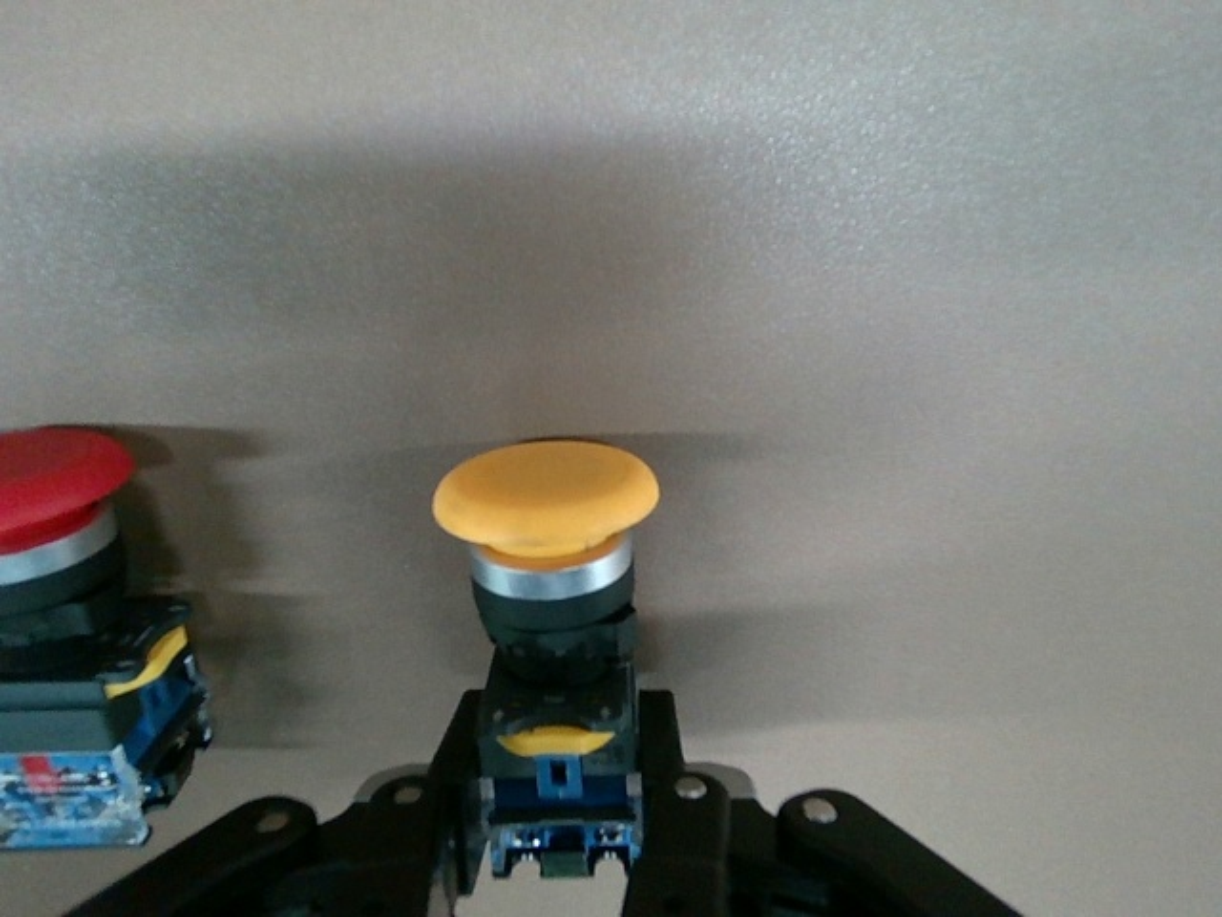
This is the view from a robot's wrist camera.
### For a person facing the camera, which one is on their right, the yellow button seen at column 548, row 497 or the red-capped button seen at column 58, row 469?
the red-capped button

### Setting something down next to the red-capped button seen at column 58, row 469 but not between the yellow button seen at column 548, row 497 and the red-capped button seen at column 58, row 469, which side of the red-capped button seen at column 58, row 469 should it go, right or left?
left

